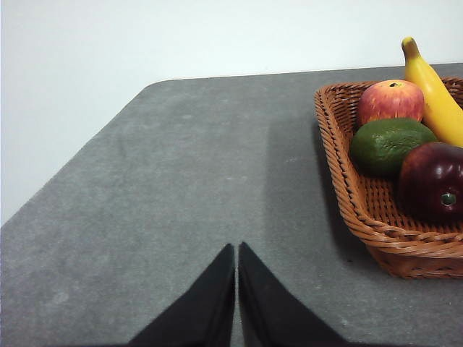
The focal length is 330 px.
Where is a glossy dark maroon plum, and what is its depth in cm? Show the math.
Position in the image: (430, 194)
Edge pixels: (430, 142), (430, 220)
Span in the image = 220 - 142 = 78 px
Real span: about 6.4 cm
Depth = focal length * real span / span in the image = 330 * 6.4 / 78 = 27.1 cm
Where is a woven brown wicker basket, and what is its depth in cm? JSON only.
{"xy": [412, 249], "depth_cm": 19.7}
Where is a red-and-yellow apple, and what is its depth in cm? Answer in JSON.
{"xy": [391, 97], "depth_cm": 34.6}
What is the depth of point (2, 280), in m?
0.277
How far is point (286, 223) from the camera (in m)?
0.307
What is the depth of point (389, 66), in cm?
67.9
